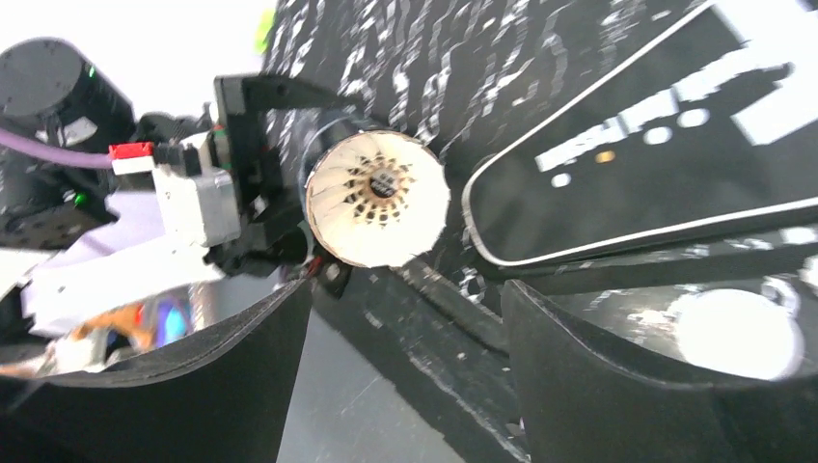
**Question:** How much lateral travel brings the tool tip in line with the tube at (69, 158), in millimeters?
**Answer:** left by 204

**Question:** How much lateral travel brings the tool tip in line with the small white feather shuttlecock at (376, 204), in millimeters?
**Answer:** left by 14

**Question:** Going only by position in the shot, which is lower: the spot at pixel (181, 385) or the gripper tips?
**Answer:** the spot at pixel (181, 385)

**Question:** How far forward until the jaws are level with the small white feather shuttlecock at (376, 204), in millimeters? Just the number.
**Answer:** 55

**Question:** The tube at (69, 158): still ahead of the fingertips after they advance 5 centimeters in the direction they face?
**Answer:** yep

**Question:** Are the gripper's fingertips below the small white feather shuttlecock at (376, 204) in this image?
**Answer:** yep

